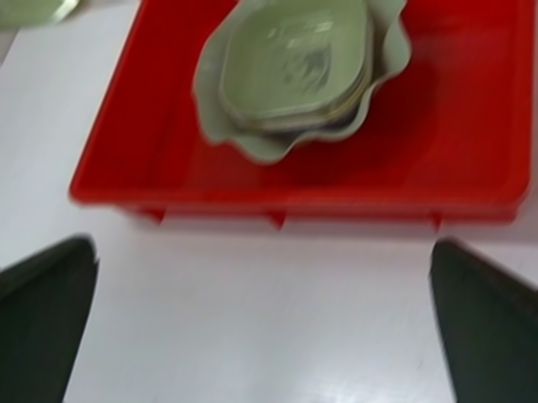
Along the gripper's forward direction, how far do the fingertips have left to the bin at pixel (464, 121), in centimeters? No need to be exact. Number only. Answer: 29
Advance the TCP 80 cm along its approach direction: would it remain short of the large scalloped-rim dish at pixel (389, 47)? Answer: nope
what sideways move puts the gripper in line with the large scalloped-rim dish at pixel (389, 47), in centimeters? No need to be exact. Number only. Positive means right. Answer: +10
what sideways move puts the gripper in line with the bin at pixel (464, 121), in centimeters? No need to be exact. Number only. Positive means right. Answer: +16
